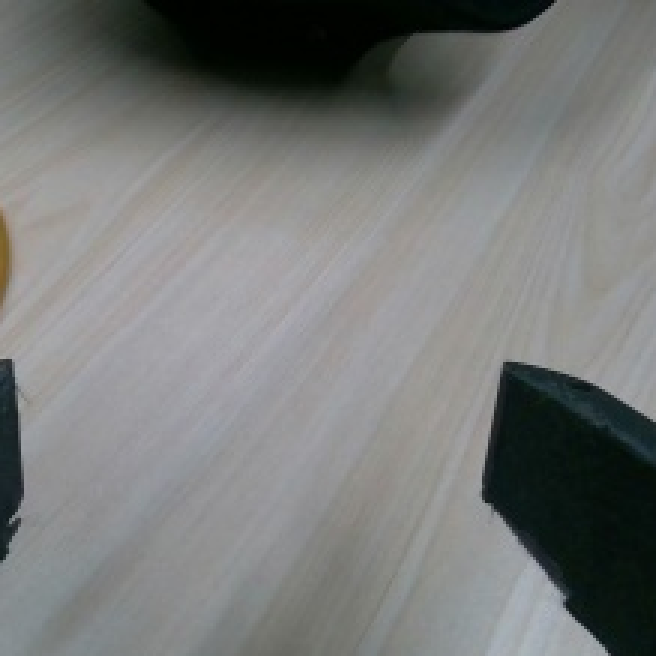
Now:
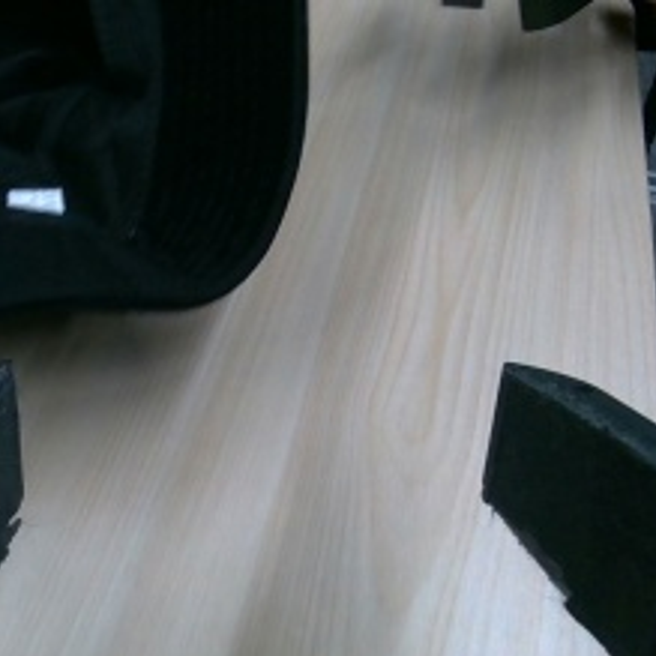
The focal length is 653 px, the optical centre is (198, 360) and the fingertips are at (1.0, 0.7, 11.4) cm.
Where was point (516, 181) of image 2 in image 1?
out of view
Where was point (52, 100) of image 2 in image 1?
out of view
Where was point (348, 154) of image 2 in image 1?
[600, 7]
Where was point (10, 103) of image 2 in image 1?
out of view
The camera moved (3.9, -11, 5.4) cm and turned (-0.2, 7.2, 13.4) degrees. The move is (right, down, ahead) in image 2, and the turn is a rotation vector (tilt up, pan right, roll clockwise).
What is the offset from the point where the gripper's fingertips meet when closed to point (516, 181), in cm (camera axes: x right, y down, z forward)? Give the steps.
Match in image 1: out of view, so can't triangulate
Depth by eye ≈ 26.1 cm
Right of the camera = (x - centre x) · depth / focal length = (516 - 198) · 26.1 / 653 = 12.7 cm
Down from the camera = (y - centre y) · depth / focal length = (181 - 360) · 26.1 / 653 = -7.2 cm
From the fingertips = (right, down, depth) - fingertips = (12.7, -7.2, 26.1) - (1.0, 0.7, 11.4) = (11.7, -7.9, 14.7) cm
If I closed now, would that point be between the fingertips? no
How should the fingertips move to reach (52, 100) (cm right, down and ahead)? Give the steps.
Match in image 1: out of view, so can't triangulate
Depth by eye ≈ 28.7 cm
Right of the camera = (x - centre x) · depth / focal length = (52 - 198) · 28.7 / 653 = -6.4 cm
Down from the camera = (y - centre y) · depth / focal length = (100 - 360) · 28.7 / 653 = -11.4 cm
From the fingertips = (right, down, depth) - fingertips = (-6.4, -11.4, 28.7) - (1.0, 0.7, 11.4) = (-7.4, -12.1, 17.3) cm
If I closed now, would that point be between the fingertips? no
